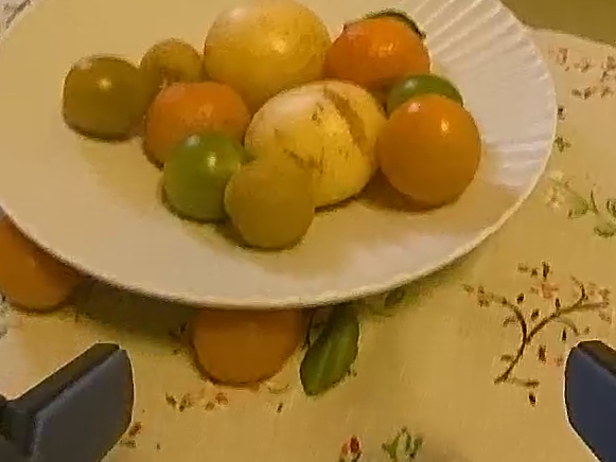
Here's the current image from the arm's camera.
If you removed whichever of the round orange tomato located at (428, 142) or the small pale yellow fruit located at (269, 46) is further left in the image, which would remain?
the round orange tomato
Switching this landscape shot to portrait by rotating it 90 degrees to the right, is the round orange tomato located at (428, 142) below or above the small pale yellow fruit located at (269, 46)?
below
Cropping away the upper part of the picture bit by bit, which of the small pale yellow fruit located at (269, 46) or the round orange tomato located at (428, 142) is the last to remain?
the round orange tomato
